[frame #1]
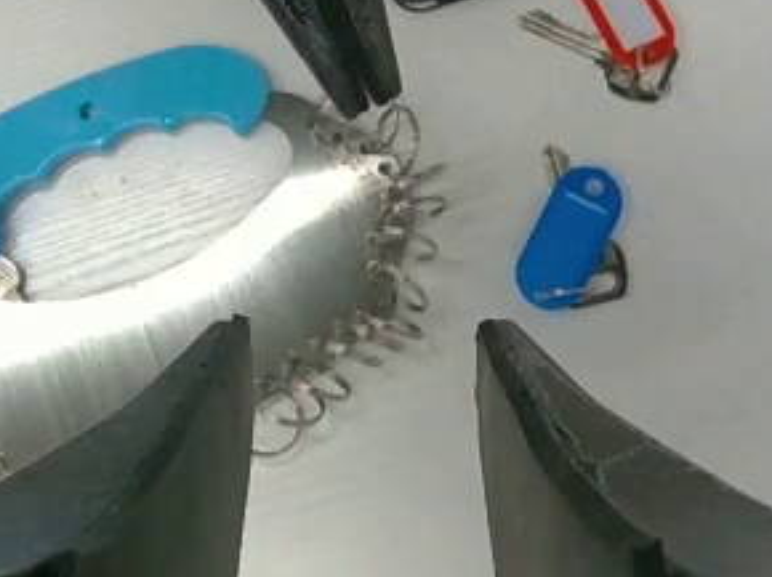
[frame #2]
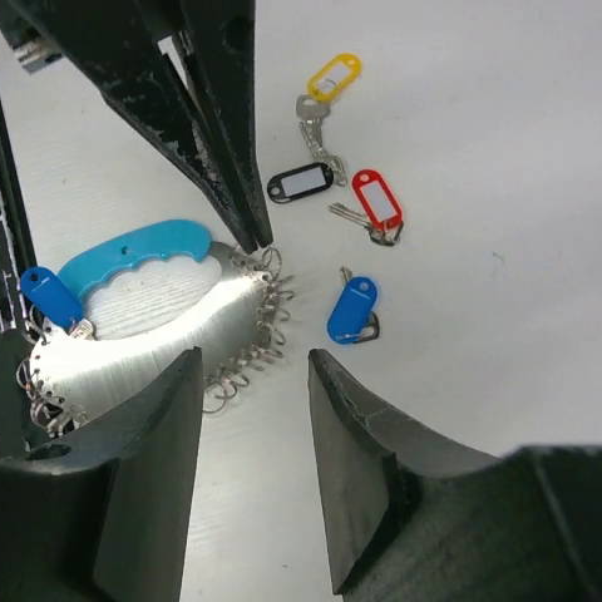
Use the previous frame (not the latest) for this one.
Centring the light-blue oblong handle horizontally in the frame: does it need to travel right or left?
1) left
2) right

2

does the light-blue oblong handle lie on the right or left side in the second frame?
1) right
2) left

2

